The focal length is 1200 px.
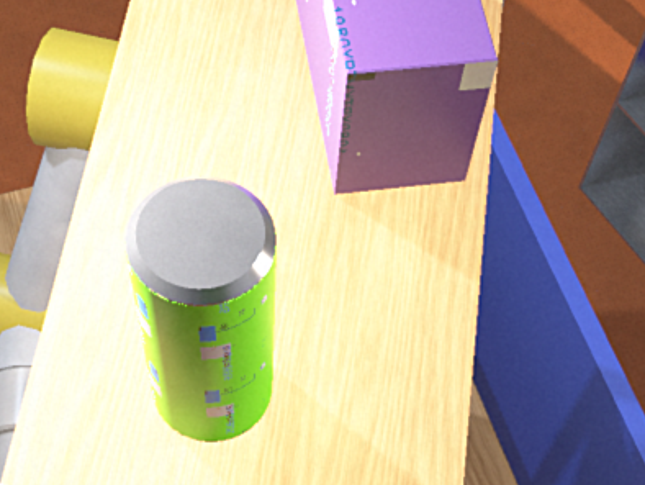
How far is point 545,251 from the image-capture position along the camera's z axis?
1161mm

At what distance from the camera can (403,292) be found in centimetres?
56.8

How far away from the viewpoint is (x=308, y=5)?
610 mm

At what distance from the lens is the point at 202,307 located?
41.4cm

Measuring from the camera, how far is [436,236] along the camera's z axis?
1.920 ft

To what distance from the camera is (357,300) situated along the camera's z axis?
0.565 metres

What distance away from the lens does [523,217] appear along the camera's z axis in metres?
1.189

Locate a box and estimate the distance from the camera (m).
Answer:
[388,17], 0.532 m

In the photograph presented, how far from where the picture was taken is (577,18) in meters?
2.429
